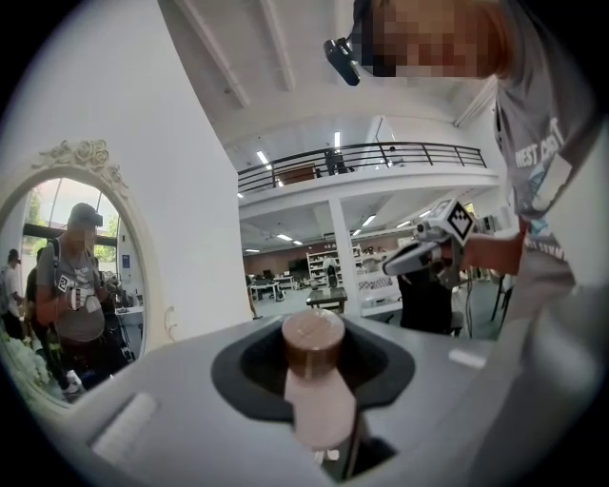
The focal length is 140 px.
**Question:** From the camera's point of view, how much farther is the surface at [313, 252] than the surface at [191, 303]? A rough figure will do.
**Answer:** 5402 millimeters

**Question:** Camera distance of the surface at [222, 277]? A rough figure will do.
**Answer:** 728 millimeters

**Question:** How far away from the viewer does the surface at [232, 228] sit? A rough figure will do.
**Answer:** 918 millimeters

**Question:** Distance of the surface at [220, 124] from the lens? A rough figure will do.
**Answer:** 2880 millimeters

**Question:** What's the distance to the surface at [402, 137] from the camera position? A rough figure will do.
**Answer:** 2817 millimeters

